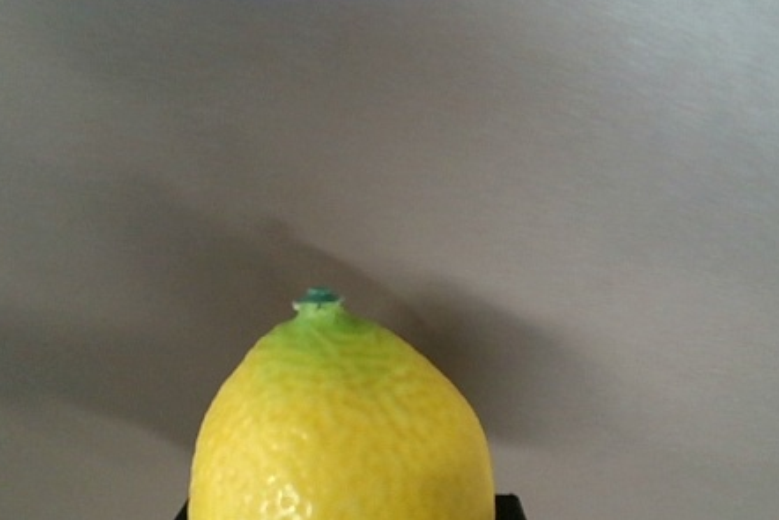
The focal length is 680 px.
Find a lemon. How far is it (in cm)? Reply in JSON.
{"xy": [342, 494], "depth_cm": 10.7}
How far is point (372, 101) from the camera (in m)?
0.144
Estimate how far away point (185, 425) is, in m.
0.185
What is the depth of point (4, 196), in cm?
16.2
